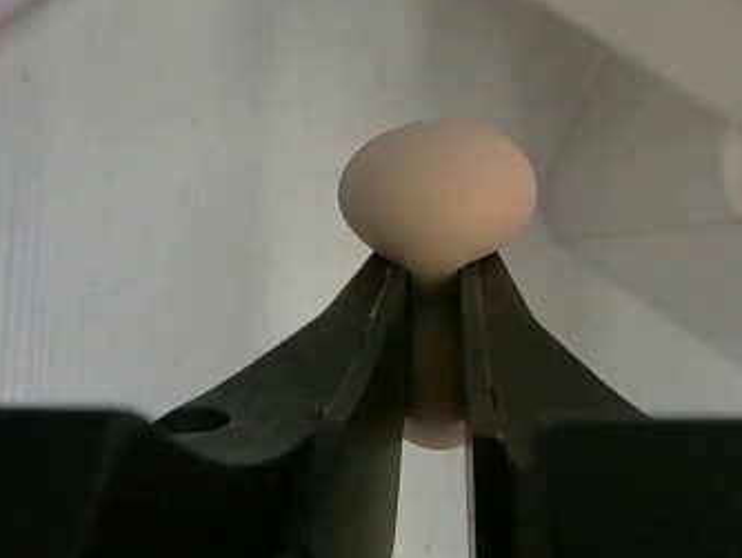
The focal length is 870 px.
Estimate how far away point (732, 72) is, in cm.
19.9
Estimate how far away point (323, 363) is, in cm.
9.2
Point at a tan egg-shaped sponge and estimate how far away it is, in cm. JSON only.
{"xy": [438, 192], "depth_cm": 12.8}
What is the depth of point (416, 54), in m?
0.382
